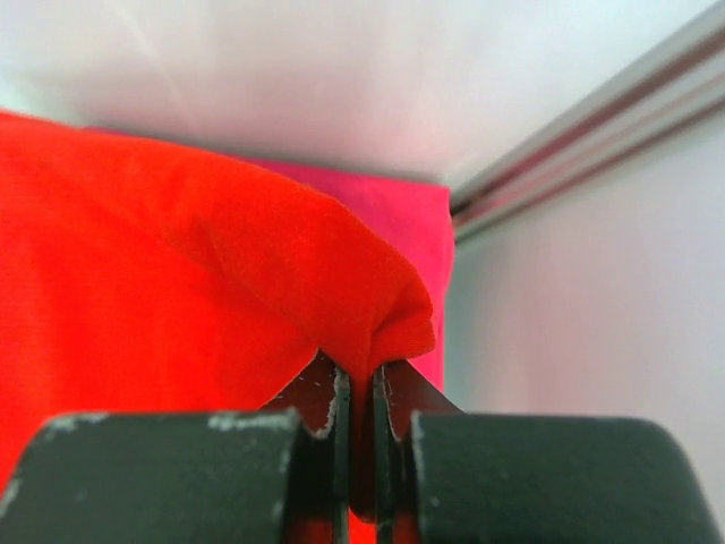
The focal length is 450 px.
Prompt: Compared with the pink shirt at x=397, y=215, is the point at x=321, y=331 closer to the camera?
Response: Yes

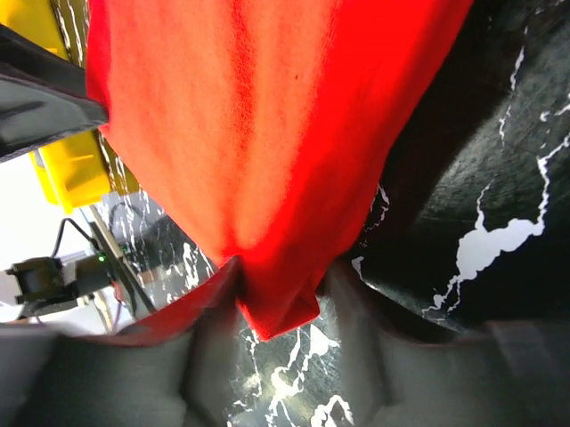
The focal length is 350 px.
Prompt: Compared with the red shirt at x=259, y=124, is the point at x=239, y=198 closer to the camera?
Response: No

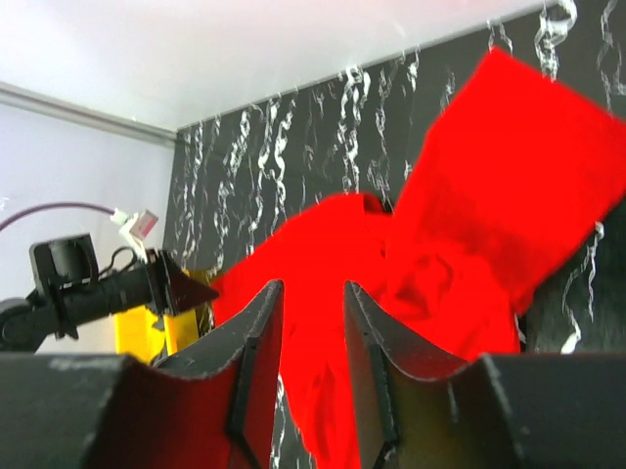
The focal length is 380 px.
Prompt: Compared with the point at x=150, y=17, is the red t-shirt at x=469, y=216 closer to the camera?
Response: Yes

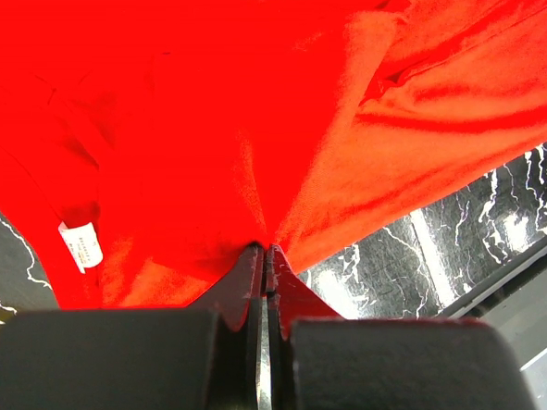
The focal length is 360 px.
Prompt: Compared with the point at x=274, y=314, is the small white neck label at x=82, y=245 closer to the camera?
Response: No

